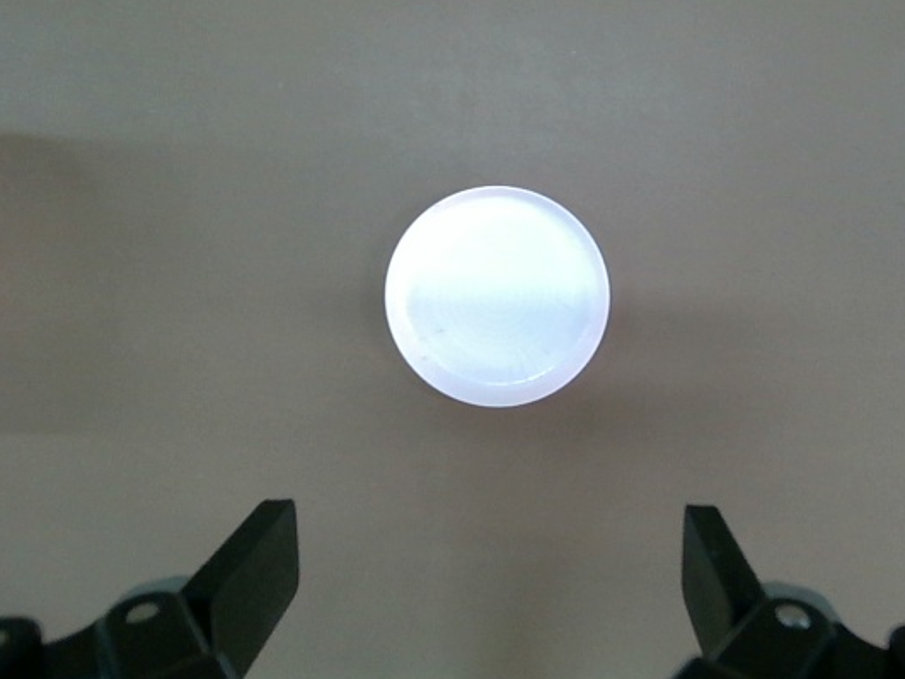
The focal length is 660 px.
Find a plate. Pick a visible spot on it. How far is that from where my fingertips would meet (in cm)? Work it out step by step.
Where the fingertips would meet: pixel (495, 521), depth ~ 16.4 cm
Plate: pixel (498, 295), depth ~ 55.3 cm
Ahead = object depth - fingertip depth = 55.3 - 16.4 = 38.9 cm
Right of the fingertips ~ -2.3 cm
Down from the fingertips ~ -4.7 cm
Total distance = sqrt(ahead**2 + right**2 + down**2) = sqrt(38.9**2 + (-2.3)**2 + (-4.7)**2) = 39.3 cm
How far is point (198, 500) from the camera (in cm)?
58.5
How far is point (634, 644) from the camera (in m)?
0.602
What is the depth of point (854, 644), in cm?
10.5
